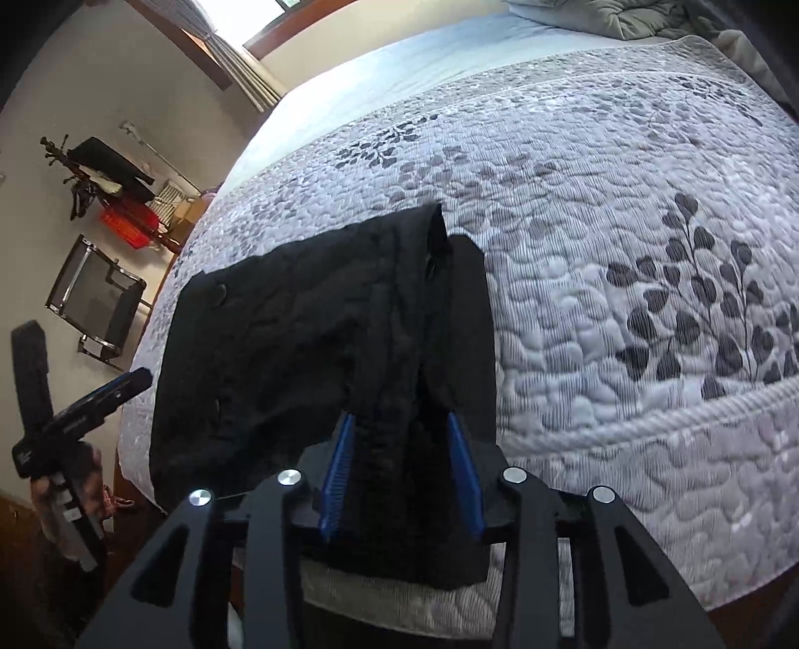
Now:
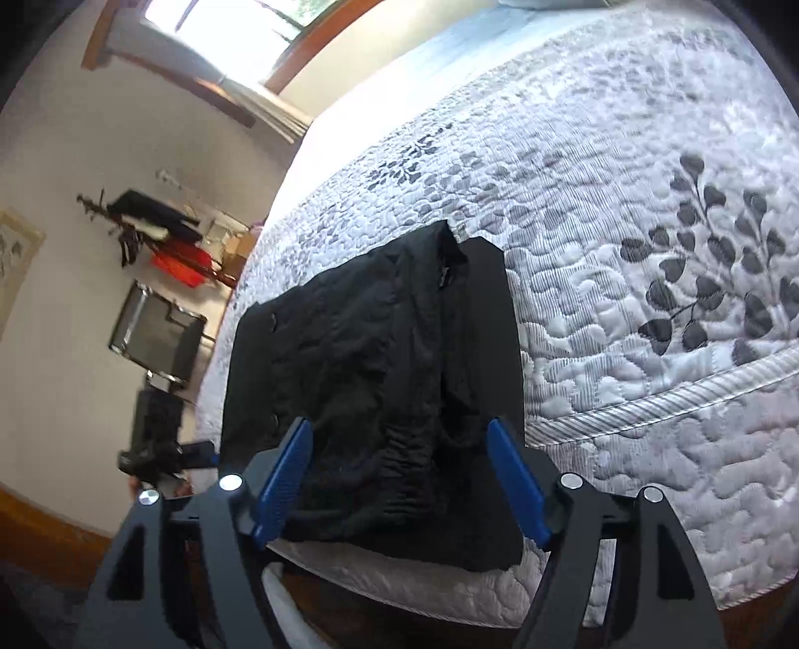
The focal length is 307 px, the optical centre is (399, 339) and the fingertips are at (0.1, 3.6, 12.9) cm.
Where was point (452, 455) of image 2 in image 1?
[418, 460]
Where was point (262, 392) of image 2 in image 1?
[203, 373]
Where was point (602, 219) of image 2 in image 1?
[591, 239]
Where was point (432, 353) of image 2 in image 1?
[411, 346]
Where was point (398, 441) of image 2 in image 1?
[366, 440]
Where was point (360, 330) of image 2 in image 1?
[332, 311]
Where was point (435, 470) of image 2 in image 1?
[405, 477]
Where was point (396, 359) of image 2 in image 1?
[371, 348]
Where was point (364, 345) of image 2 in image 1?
[337, 327]
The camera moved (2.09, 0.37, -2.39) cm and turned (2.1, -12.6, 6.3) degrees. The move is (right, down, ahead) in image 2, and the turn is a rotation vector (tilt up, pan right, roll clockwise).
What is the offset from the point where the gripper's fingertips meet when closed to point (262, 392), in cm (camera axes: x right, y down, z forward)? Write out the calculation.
Same point in image 1: (203, 373)
Lens distortion: too large to triangulate
Depth by eye ≈ 26.2 cm
Right of the camera ≈ -12.7 cm
Down from the camera ≈ 4.9 cm
From the fingertips = (right, down, depth) - fingertips = (-12.7, 4.9, 26.2) - (0.1, 3.6, 12.9) = (-12.8, 1.3, 13.3) cm
Is that point where the fingertips would close? no
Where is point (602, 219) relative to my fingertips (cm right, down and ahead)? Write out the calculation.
Same point in image 1: (591, 239)
Lens distortion: too large to triangulate
Depth by eye ≈ 18.3 cm
Right of the camera ≈ 15.5 cm
Down from the camera ≈ -9.2 cm
From the fingertips = (right, down, depth) - fingertips = (15.5, -9.2, 18.3) - (0.1, 3.6, 12.9) = (15.4, -12.8, 5.4) cm
Is that point where the fingertips would close? no
